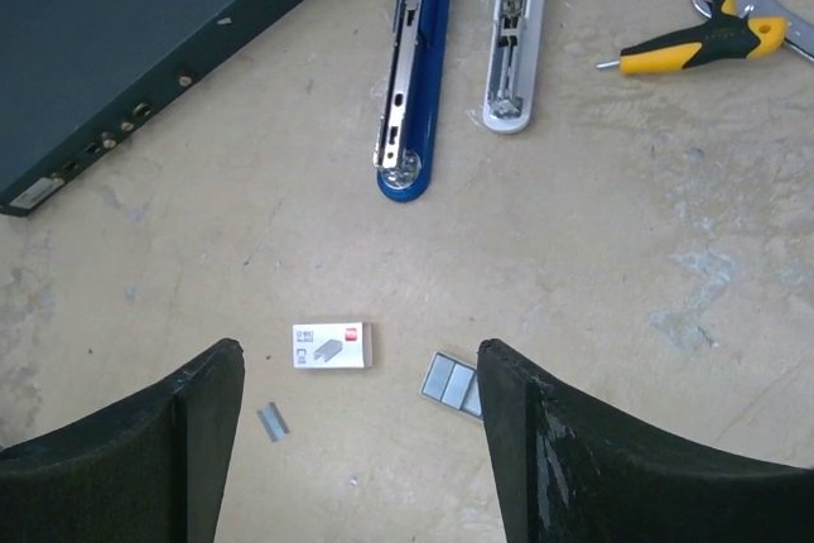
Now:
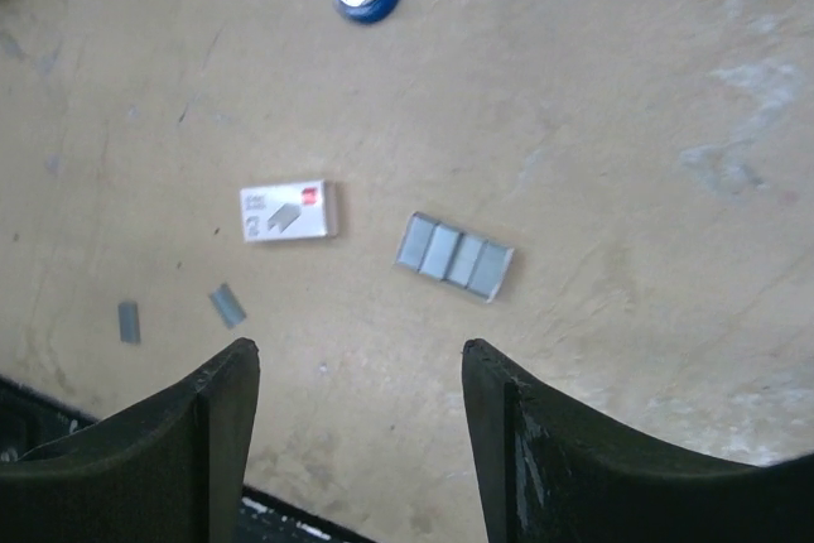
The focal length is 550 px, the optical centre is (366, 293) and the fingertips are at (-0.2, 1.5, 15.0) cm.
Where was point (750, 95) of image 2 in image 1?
[699, 274]
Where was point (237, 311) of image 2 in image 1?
[281, 427]
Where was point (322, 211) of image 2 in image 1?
[361, 347]
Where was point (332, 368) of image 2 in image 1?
[362, 481]
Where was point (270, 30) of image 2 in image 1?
[325, 201]
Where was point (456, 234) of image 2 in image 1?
[471, 371]
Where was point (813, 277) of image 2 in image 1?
[763, 420]
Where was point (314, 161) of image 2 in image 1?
[355, 304]
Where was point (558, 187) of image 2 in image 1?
[554, 337]
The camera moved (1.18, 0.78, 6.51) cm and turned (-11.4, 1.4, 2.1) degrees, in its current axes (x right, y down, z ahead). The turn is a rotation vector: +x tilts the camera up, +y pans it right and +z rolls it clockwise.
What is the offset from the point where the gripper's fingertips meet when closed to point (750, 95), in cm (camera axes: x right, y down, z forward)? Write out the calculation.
In image 1: (699, 274)
Lens distortion: small
With the camera's turn undone = (699, 274) rotated by (11.4, -1.4, -2.1) degrees = (687, 151)
Disparity in x = 687 - 750 = -63 px
Pixels from centre = 687 - 366 = 321 px
Depth = (focal length * move right - pixels from centre * move ahead) / disparity = (550 * 1.18 - 321 * 6.51) / (-63) = (649 - 2089.71) / (-63) = -1440.71 / (-63) = 22.9 cm
Right of the camera ~ 16.2 cm
Down from the camera ~ -8.4 cm
Offset = (right, down, depth) - fingertips = (16.2, -8.4, 22.9) - (-0.2, 1.5, 15.0) = (16.4, -9.9, 7.9) cm
Between the fingers? no
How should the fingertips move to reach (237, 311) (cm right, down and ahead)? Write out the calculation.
In image 1: (281, 427)
Lens distortion: small
With the camera's turn undone = (281, 427) rotated by (11.4, -1.4, -2.1) degrees = (273, 318)
Disparity in x = 273 - 237 = 36 px
Pixels from centre = 273 - 366 = -93 px
Depth = (focal length * move right - pixels from centre * move ahead) / disparity = (550 * 1.18 - (-93) * 6.51) / 36 = (649 - (-605.43)) / 36 = 1254.43 / 36 = 34.8 cm
Right of the camera = (x - centre x) * depth / focal length = (237 - 366) * 34.8 / 550 = -8.2 cm
Down from the camera = (y - centre y) * depth / focal length = (311 - 293) * 34.8 / 550 = 1.1 cm
Offset = (right, down, depth) - fingertips = (-8.2, 1.1, 34.8) - (-0.2, 1.5, 15.0) = (-8.0, -0.4, 19.8) cm
Between the fingers? no
